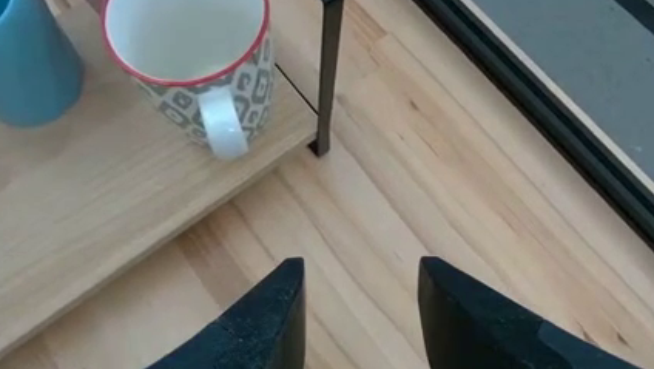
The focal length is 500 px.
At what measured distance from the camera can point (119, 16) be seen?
10.14 inches

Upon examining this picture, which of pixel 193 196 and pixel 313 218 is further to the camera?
pixel 313 218

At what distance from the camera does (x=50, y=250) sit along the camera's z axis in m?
0.322

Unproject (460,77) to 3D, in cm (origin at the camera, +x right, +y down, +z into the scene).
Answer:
(11.1, -8.8, 41.5)

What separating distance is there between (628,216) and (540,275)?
85mm

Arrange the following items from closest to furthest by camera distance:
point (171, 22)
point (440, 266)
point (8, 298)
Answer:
1. point (440, 266)
2. point (171, 22)
3. point (8, 298)

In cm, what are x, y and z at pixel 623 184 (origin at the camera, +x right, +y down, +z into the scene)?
(22.4, 0.0, 37.6)

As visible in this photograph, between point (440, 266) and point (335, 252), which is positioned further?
point (335, 252)

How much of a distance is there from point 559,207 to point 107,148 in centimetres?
33.4

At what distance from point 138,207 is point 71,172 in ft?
0.180

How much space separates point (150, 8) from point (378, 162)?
0.197m

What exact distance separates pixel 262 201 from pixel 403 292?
0.404ft

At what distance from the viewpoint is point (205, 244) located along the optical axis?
1.199ft

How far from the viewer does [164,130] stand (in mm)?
350

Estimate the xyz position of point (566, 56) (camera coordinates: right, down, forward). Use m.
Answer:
(0.684, -0.365, 1.426)

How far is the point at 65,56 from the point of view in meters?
0.329

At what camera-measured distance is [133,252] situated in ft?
1.059

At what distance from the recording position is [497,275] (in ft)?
1.184

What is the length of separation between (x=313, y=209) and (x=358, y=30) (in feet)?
0.541

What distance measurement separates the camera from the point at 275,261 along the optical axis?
362 mm

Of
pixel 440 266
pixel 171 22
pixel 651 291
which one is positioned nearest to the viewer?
pixel 440 266

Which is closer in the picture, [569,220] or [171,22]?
[171,22]

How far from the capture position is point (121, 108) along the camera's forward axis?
355mm
